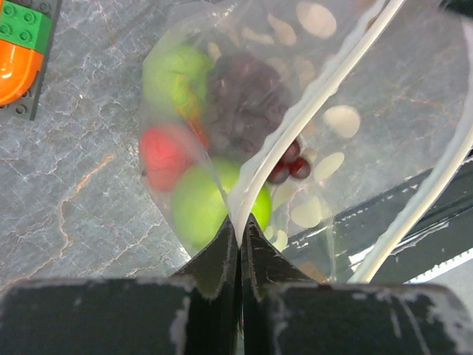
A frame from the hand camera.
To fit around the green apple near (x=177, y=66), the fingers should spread 6 centimetres.
